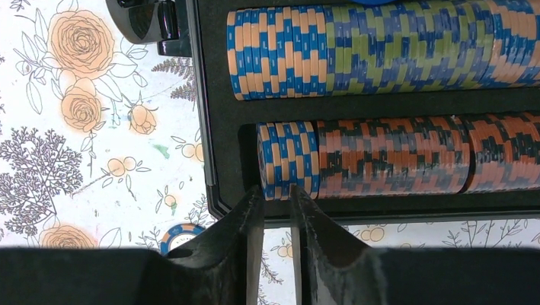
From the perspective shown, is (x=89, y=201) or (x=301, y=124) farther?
(x=89, y=201)

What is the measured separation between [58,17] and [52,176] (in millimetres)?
104

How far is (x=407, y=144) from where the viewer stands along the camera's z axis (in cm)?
14.4

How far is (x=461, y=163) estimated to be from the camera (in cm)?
14.2

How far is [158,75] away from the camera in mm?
205

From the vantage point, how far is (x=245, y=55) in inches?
5.21

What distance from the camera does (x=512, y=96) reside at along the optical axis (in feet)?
0.489

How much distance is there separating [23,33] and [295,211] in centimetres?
20.0

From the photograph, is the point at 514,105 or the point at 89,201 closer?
the point at 514,105

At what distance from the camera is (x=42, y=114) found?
0.706 ft

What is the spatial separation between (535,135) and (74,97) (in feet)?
0.834

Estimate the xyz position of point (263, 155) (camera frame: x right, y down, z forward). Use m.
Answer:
(-0.003, 0.001, 0.149)

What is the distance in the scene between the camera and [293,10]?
0.443 feet

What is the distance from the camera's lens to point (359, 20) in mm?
130

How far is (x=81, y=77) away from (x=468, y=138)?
0.221 meters

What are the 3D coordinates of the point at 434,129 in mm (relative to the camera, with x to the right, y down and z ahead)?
(74, -10, 146)

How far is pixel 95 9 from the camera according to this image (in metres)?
0.196

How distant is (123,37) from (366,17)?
146 mm

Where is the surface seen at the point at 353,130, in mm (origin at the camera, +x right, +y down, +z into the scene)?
(38, -10, 149)

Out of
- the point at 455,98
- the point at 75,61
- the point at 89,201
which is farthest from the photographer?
the point at 89,201

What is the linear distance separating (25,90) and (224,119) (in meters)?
0.147

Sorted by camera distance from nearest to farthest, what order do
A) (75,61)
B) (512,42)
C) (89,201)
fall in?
(512,42), (75,61), (89,201)

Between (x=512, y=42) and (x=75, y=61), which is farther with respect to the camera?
(x=75, y=61)
